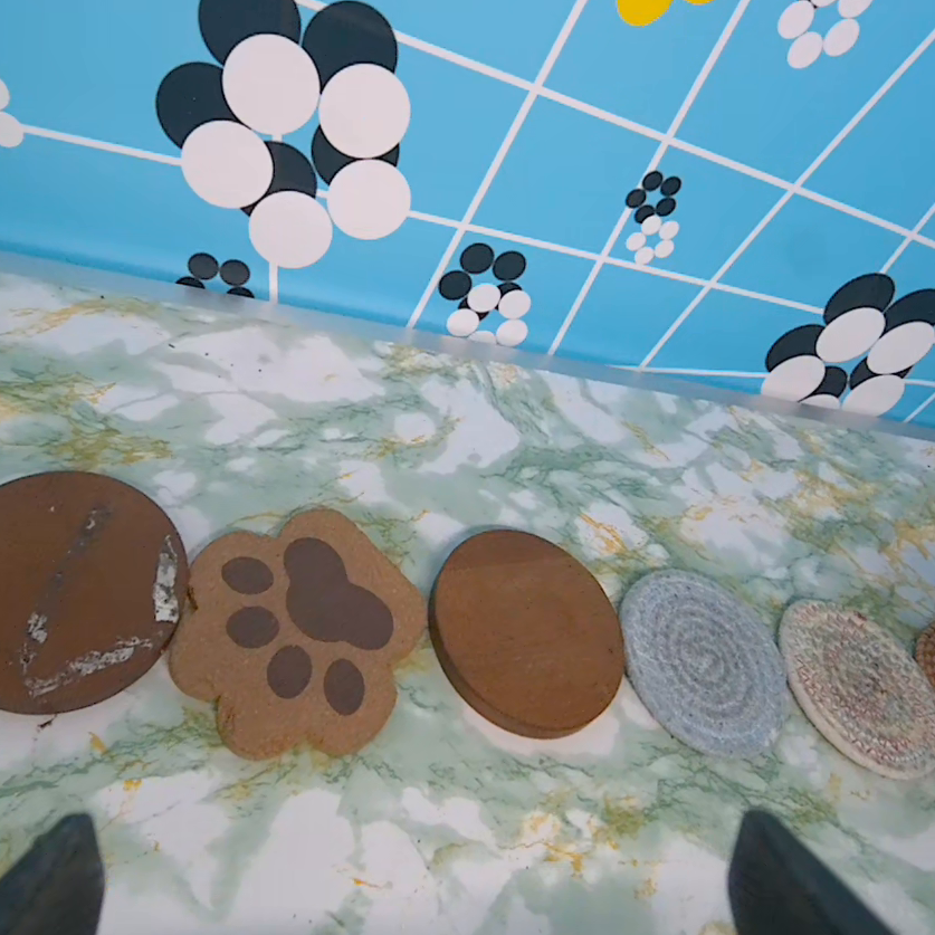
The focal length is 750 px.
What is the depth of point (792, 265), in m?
0.58
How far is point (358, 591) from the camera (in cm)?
39.4
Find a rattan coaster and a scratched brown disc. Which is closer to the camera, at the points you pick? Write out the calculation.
Rattan coaster: pixel (860, 688), depth ≈ 45.7 cm
Scratched brown disc: pixel (56, 563), depth ≈ 35.0 cm
Compare the depths: 35.0 < 45.7
Closer to the camera: scratched brown disc
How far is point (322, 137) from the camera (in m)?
0.47
